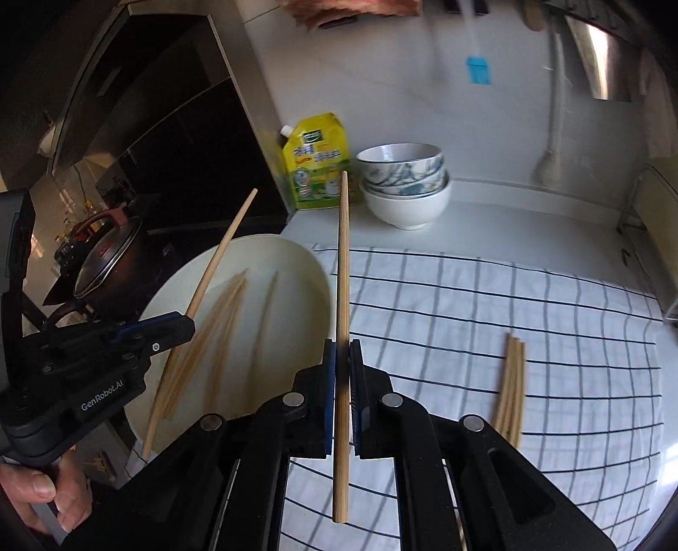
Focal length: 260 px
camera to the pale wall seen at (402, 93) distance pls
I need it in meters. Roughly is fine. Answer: 0.31 meters
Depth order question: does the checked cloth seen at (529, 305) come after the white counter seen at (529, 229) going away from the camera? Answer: no
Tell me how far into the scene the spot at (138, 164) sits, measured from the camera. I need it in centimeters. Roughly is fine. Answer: 48 centimeters
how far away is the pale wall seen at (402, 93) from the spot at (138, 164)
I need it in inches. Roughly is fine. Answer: 26 inches
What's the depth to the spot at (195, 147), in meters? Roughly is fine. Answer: 0.40 meters
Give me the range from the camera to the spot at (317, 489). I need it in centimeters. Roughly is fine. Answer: 19 centimeters
